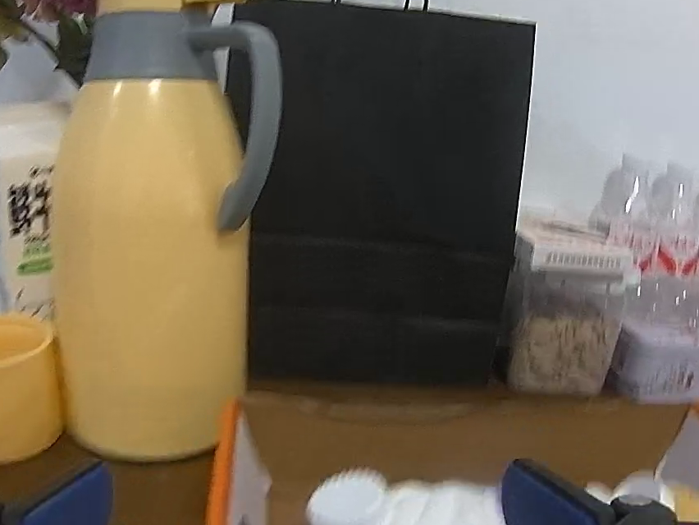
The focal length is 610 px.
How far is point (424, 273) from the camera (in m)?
0.52
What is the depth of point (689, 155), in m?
0.59
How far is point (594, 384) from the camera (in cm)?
53.5
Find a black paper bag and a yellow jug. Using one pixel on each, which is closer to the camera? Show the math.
Black paper bag: at (386, 207), depth ≈ 50.7 cm
Yellow jug: at (154, 185), depth ≈ 35.4 cm
Depths: 35.4 < 50.7
Answer: yellow jug
